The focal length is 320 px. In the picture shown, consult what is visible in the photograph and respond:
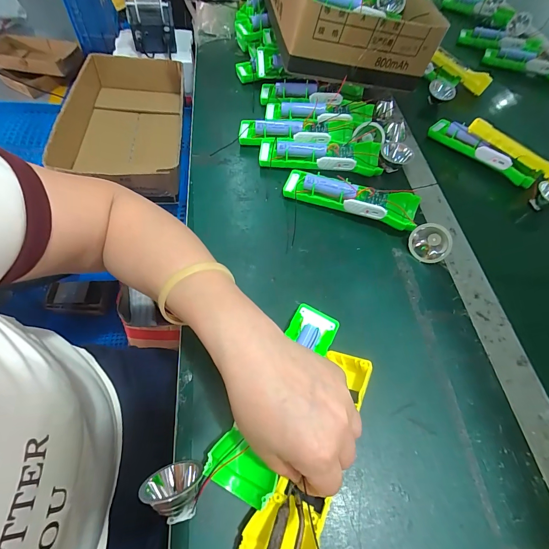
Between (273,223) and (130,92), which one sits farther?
(130,92)

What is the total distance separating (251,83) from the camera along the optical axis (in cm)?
55.1

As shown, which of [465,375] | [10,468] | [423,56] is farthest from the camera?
[423,56]

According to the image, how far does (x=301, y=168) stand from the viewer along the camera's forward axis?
16.96 inches

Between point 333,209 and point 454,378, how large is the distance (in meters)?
0.226

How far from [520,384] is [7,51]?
253.3 cm

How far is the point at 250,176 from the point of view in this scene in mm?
433

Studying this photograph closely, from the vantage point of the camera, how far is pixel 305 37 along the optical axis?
15.85 inches

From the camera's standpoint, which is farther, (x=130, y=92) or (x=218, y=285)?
(x=130, y=92)

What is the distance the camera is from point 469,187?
0.504 m

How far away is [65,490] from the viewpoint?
0.188 m

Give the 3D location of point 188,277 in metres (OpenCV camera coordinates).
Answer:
(-0.063, 0.002, 0.232)

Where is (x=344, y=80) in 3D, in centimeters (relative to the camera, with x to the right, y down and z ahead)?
(9.8, -27.4, 44.7)

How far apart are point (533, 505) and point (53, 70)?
235.2cm

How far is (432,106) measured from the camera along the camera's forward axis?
0.567 meters

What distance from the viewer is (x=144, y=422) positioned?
354 mm

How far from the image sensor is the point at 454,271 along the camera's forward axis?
36.8cm

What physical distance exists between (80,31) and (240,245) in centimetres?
212.3

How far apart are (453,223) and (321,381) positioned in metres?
0.318

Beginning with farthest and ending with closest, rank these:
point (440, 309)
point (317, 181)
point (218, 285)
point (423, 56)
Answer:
point (423, 56) > point (317, 181) > point (440, 309) > point (218, 285)

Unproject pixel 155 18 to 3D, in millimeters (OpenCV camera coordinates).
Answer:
(-315, -681, 842)

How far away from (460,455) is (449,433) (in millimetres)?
17
